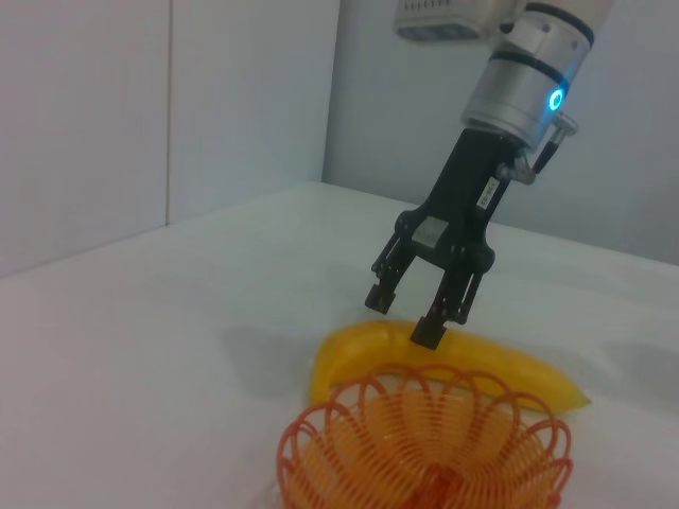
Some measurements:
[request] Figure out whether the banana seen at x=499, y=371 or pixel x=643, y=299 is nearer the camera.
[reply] The banana seen at x=499, y=371.
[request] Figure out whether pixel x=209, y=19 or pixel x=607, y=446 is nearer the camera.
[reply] Pixel x=607, y=446.
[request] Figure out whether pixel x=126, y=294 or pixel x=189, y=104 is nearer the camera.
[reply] Pixel x=126, y=294.
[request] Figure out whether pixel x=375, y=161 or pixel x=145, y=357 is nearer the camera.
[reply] Pixel x=145, y=357.
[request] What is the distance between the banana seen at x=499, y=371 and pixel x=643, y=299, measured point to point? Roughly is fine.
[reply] Around 305 mm.
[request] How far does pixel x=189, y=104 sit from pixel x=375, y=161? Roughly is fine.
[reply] Around 414 mm.
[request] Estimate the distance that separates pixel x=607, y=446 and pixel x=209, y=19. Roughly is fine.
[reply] Around 579 mm.
